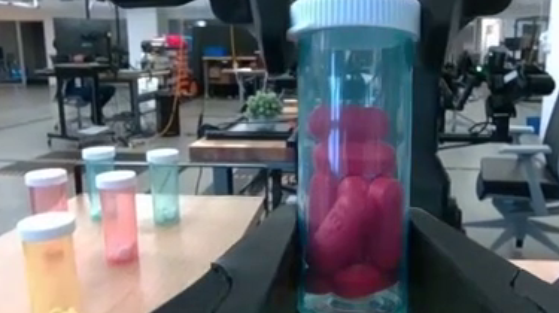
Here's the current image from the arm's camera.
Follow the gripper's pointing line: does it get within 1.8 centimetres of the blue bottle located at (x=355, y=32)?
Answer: No.
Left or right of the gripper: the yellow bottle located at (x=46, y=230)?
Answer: Left.
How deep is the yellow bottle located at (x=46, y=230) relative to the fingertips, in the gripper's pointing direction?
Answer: 0.109 metres.
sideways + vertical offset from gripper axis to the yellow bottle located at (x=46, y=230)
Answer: Left by 0.140 metres, then down by 0.063 metres.
